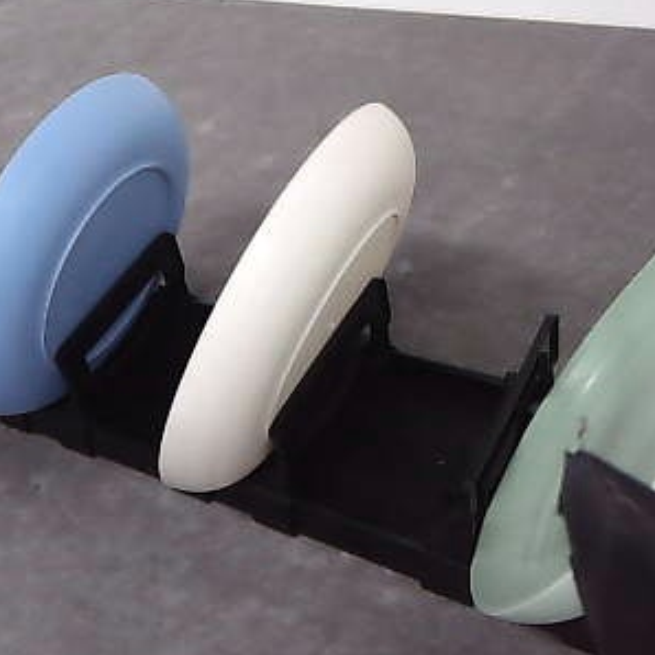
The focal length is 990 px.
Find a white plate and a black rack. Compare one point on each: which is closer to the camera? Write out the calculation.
White plate: at (326, 236), depth: about 37.7 cm
Black rack: at (394, 440), depth: about 50.5 cm
Comparison: 37.7 < 50.5
Closer: white plate
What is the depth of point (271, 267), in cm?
37.5
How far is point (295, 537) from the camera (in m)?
0.481
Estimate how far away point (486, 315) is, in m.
0.562
